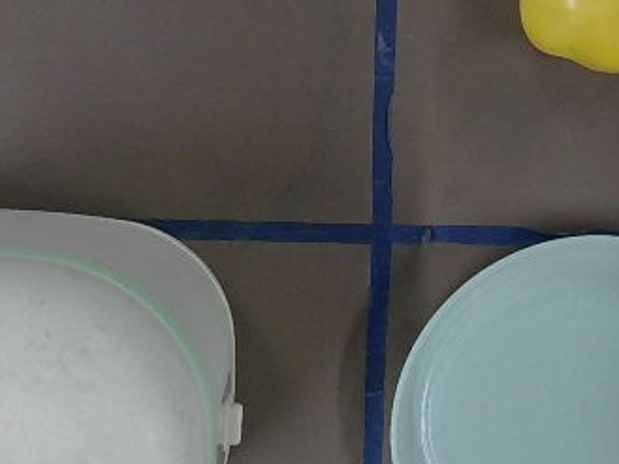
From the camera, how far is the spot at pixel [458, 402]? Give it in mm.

roughly 432 mm

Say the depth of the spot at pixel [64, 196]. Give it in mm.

roughly 430 mm

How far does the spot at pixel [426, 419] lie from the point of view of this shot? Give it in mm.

roughly 429 mm

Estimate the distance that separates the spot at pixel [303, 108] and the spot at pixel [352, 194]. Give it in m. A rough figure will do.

roughly 0.05 m

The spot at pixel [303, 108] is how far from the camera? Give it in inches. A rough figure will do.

roughly 17 in

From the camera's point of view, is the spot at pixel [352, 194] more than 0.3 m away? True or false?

true

